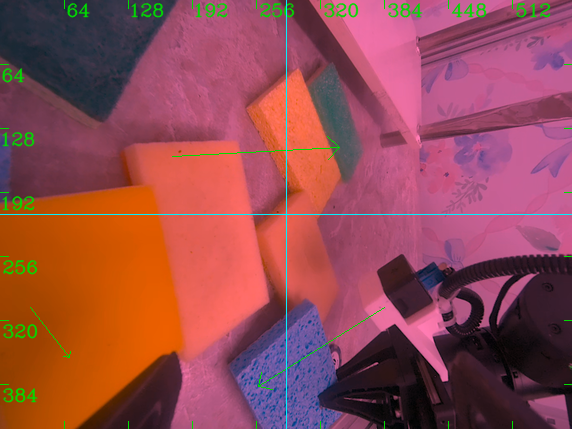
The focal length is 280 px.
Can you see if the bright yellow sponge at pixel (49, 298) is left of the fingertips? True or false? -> True.
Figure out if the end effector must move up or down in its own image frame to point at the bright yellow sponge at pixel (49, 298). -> Up.
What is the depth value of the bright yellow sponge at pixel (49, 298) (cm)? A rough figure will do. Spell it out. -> Ten centimetres.
